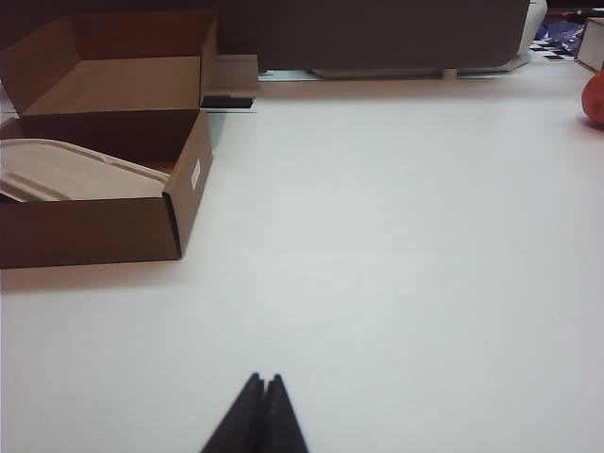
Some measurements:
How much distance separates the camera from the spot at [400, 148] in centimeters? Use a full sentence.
The scene depth at the spot at [400, 148] is 51.7 cm.
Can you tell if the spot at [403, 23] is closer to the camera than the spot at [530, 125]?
Nope.
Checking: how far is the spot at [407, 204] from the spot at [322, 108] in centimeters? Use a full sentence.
The spot at [407, 204] and the spot at [322, 108] sit about 28.7 cm from each other.
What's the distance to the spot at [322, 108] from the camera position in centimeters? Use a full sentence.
The camera sees the spot at [322, 108] at a depth of 64.3 cm.
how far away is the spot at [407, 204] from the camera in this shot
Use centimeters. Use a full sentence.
In this image, the depth of the spot at [407, 204] is roughly 41.3 cm.
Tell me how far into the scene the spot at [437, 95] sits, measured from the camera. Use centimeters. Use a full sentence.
The estimated depth of the spot at [437, 95] from the camera is 67.8 cm.
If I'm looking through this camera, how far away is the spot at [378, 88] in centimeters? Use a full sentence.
Relative to the camera, the spot at [378, 88] sits at a depth of 71.5 cm.
